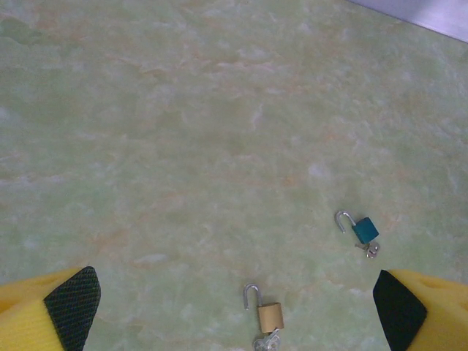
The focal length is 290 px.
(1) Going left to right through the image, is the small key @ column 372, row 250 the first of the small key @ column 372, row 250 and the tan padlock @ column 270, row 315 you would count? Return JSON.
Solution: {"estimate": "no"}
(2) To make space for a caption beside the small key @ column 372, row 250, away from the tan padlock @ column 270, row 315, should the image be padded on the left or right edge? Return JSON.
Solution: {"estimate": "right"}
